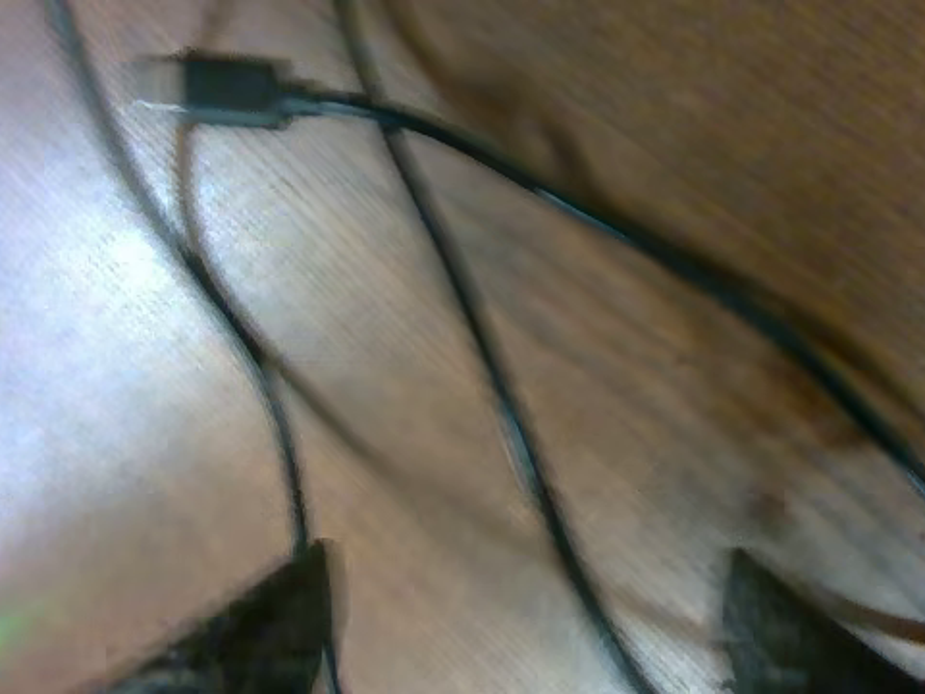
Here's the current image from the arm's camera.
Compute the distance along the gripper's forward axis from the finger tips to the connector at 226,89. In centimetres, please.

6.0 cm

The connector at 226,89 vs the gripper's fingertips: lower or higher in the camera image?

higher

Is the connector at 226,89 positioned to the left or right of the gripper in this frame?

left

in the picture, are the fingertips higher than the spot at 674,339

no

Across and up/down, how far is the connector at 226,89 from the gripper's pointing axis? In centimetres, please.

left: 6.1 cm / up: 6.6 cm

